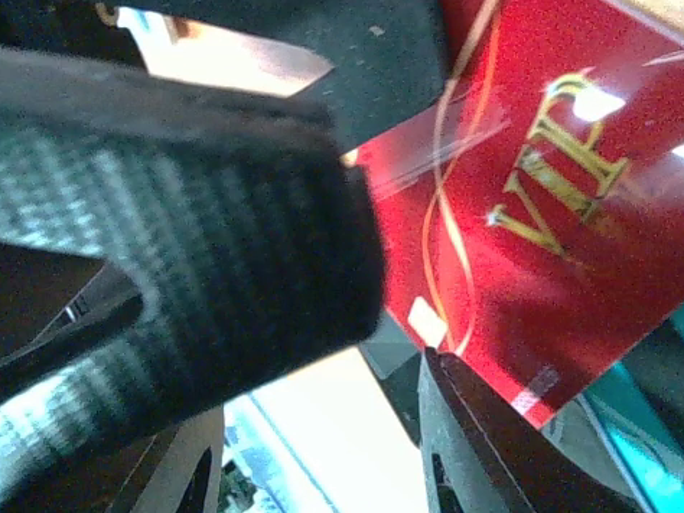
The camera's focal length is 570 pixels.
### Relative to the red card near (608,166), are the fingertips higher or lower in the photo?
The fingertips are lower in the photo.

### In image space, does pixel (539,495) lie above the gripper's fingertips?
No.

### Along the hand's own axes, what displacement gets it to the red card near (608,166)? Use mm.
That's 32 millimeters to the right, 46 millimeters up and 14 millimeters back.

